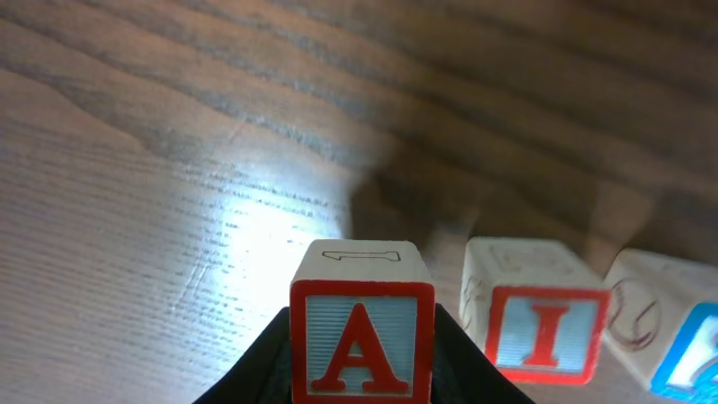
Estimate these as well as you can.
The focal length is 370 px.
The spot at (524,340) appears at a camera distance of 3.7 inches.
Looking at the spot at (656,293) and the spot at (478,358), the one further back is the spot at (656,293).
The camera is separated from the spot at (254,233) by 5.0 inches.
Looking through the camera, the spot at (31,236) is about 5.3 inches away.
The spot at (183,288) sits 5.3 inches from the camera.
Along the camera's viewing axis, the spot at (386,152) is 4.6 inches out.
